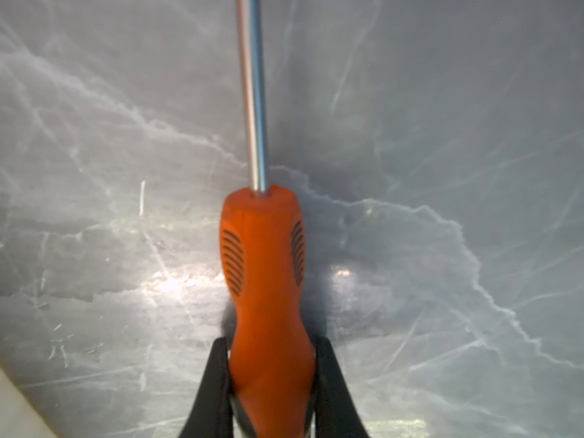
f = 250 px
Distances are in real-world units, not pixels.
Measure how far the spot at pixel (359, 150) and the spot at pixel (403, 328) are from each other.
Approximately 6.6 centimeters.
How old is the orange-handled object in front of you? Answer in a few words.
Can't tell from the photo.
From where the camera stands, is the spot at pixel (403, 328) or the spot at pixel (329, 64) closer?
The spot at pixel (329, 64).
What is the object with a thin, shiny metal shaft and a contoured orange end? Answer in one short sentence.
It looks like a screwdriver or a similar hand tool, though its tip is out of view.
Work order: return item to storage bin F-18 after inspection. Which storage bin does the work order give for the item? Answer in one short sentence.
The work order gives storage bin F-18.
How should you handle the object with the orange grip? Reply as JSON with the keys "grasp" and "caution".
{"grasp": "Close your fingers around the orange grip, not the metal shaft", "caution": "The far end of the shaft is out of view, so move it slowly and keep it clear of people and surfaces"}
